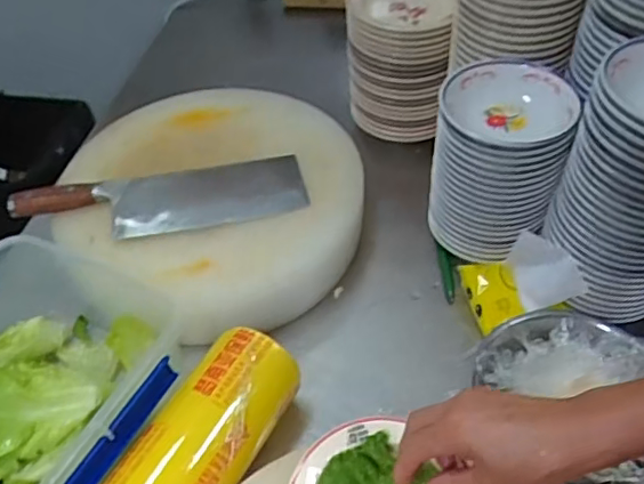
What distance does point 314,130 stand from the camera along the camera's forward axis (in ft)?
2.824

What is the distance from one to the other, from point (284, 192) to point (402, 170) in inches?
11.23

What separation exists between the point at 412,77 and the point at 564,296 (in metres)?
0.390

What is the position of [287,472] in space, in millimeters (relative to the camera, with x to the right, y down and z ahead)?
(-31, 203, 565)

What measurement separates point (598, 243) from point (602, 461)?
274mm

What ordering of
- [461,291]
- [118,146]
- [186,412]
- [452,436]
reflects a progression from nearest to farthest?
[452,436] → [186,412] → [461,291] → [118,146]

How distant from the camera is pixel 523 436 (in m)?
0.413

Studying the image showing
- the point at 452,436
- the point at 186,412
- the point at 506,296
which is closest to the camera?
the point at 452,436

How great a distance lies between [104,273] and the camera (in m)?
0.684

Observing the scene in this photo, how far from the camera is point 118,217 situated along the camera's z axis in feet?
2.515

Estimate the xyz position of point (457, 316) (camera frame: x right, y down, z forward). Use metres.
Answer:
(0.160, 0.088, 0.758)

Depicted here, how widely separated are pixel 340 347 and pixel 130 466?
0.889ft

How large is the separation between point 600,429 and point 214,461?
0.318 metres

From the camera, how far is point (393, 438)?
54.2 centimetres

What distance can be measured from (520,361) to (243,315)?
0.303 metres

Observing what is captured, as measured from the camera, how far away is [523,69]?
2.244ft

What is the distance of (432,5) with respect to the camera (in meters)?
0.872

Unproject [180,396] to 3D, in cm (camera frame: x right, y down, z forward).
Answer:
(-13.1, 14.4, 59.6)

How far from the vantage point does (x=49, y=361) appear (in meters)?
0.712

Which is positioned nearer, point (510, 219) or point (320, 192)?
point (510, 219)

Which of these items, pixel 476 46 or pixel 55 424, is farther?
pixel 476 46

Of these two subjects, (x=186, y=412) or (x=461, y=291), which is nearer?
(x=186, y=412)

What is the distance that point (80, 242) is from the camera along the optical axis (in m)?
0.734
